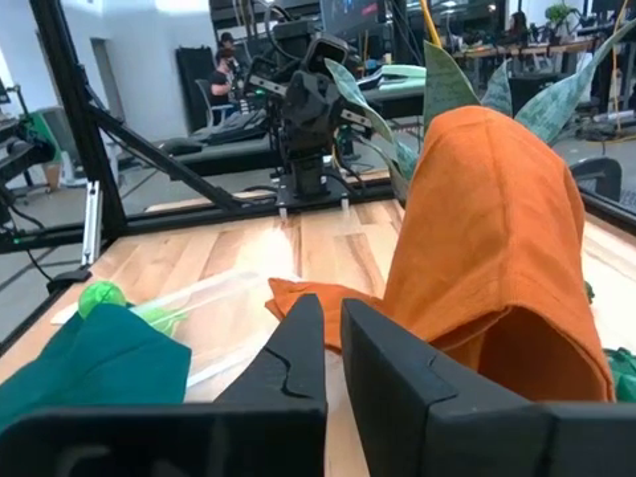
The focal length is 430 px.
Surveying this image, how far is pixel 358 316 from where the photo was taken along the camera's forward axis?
0.09 metres

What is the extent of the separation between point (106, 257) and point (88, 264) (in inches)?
1.23

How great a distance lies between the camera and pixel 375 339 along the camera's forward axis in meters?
0.08

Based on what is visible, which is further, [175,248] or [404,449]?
[175,248]

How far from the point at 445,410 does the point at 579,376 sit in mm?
157

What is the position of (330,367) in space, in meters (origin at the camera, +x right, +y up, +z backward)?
(0.002, -0.021, -0.069)

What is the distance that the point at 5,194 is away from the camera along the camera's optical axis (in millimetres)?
762

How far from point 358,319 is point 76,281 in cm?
63.5

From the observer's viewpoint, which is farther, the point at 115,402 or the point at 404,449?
the point at 115,402

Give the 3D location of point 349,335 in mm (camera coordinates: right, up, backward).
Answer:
(6, -21, -91)

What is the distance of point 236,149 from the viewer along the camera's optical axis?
3.676ft

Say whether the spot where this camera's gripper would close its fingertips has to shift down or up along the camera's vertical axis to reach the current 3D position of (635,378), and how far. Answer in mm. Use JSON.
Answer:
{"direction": "down", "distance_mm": 61}

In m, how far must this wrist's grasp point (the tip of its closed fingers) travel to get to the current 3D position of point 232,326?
0.36

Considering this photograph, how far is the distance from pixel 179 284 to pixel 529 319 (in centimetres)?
46.5

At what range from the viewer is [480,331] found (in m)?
0.17

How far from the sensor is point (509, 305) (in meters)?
0.16

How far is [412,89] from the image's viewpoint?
101.6 centimetres

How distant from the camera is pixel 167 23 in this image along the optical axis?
4.52 metres

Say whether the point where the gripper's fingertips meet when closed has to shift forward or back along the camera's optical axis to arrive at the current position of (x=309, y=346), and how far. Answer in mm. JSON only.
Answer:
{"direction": "back", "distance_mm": 33}

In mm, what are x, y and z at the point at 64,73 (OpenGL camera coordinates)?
(-407, 265, -656)

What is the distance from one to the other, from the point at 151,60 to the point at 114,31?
1.528 feet

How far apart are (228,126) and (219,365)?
100.5cm

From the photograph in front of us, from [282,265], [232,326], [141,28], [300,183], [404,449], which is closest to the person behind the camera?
[404,449]

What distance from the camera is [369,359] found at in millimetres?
78

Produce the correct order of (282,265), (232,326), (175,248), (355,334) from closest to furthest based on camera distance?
(355,334), (232,326), (282,265), (175,248)

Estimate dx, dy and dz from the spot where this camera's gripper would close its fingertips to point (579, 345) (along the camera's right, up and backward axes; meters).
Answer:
(0.094, -0.020, -0.054)

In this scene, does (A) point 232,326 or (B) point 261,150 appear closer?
(A) point 232,326
